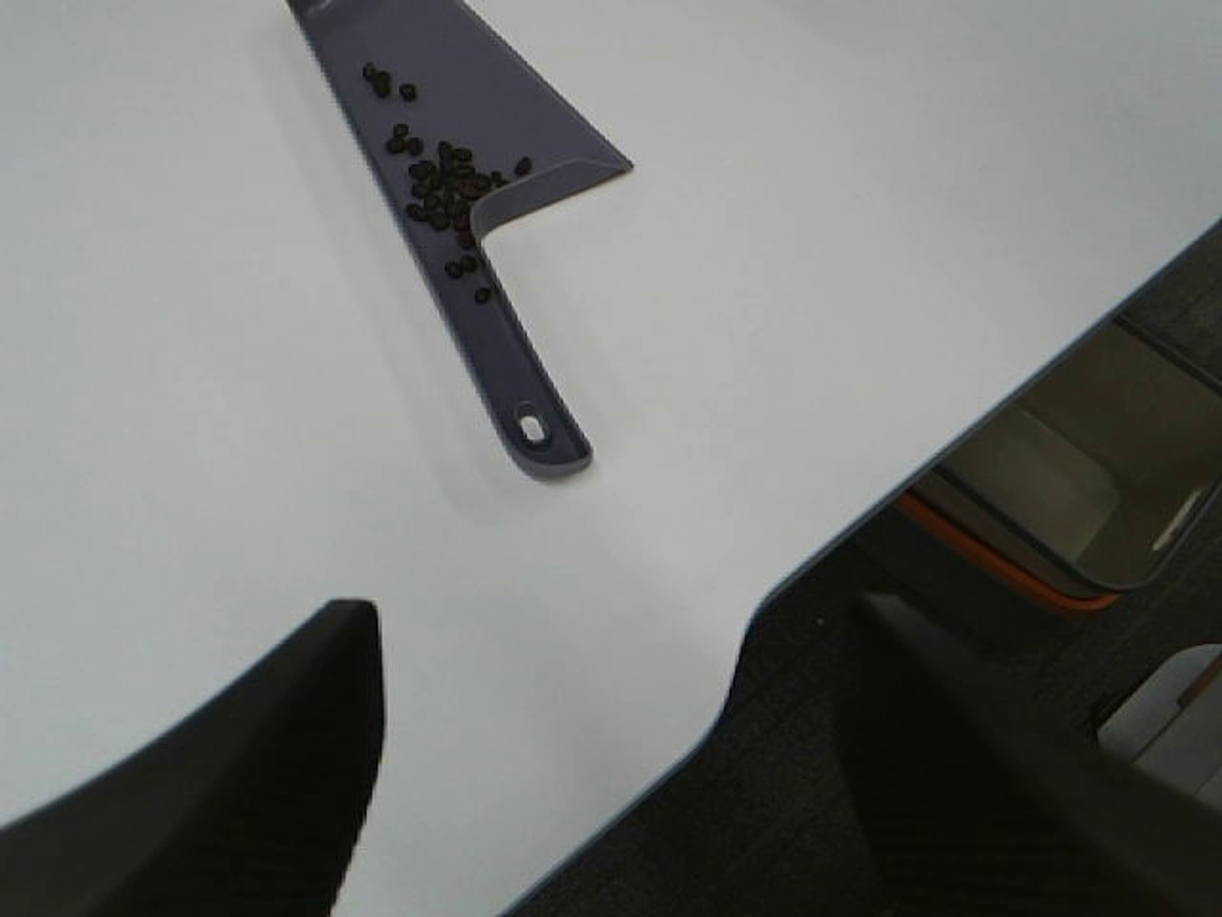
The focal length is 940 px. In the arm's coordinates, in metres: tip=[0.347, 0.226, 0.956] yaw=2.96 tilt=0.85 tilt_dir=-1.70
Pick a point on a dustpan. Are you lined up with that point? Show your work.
Dustpan: at (499, 115)
Where the gripper would land if it went straight down: (624, 821)
Gap right in the image: about -0.065 m
Gap up in the image: about 0.330 m
Image right, in the arm's axes = (cos(yaw), sin(yaw)) = (cos(2.96), sin(2.96)) = (-0.984, 0.181)
Image up, in the arm's axes = (-sin(yaw), cos(yaw)) = (-0.181, -0.984)
Move = gap right * image right + gap up * image up = -0.065 * (-0.984, 0.181) + 0.330 * (-0.181, -0.984) = (0.004, -0.336) m
New position = tip + move = (0.347, 0.226) + (0.004, -0.336) = (0.351, -0.110) m
Distance to move = sqrt(0.004^2 + (-0.336)^2) = 0.336 m
Lined up (within 0.02 m)? 0.336 >= 0.02, so no
